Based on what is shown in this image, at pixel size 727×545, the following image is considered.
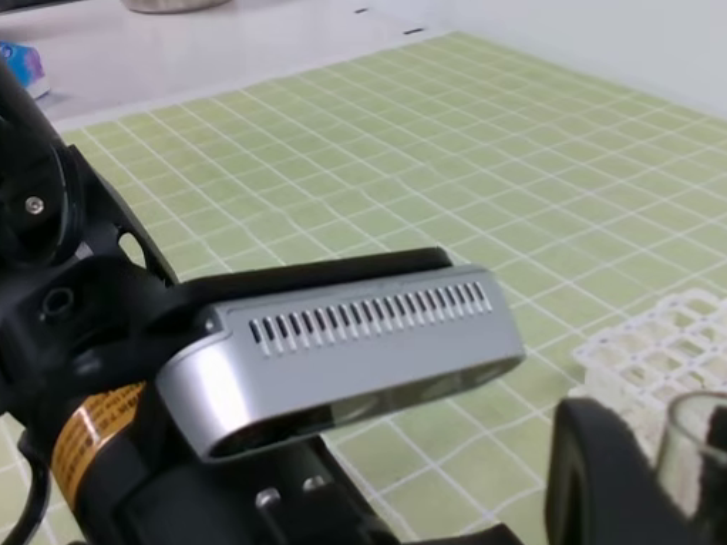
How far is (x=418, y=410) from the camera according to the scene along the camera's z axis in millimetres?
520

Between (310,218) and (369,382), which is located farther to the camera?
(310,218)

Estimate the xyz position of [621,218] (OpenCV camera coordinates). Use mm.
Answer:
(211, -44, 723)

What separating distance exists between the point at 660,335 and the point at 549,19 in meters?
0.692

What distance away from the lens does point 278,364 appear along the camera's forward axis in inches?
8.18

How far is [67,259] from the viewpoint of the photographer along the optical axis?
0.273 meters

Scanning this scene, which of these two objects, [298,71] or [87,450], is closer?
[87,450]

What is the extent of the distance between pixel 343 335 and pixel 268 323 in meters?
0.020

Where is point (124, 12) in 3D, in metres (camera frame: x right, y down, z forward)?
(-0.389, -0.424, 1.409)

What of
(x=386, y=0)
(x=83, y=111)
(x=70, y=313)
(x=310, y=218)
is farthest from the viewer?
(x=386, y=0)

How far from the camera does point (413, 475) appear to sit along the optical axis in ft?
1.554

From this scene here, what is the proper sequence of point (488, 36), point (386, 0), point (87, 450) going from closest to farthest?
point (87, 450)
point (488, 36)
point (386, 0)

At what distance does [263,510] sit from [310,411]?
0.098ft

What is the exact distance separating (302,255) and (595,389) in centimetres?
30.0

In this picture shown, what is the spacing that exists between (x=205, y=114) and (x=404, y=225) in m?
0.348

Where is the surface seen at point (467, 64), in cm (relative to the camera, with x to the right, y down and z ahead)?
(12.8, -25.6, 107.9)

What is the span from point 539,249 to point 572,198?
0.096 meters

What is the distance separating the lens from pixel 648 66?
0.970 metres

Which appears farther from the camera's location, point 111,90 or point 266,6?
point 266,6

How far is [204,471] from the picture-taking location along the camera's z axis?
0.732 feet

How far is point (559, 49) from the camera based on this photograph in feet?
3.512

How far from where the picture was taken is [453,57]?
1109 millimetres

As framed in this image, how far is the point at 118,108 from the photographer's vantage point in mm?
990
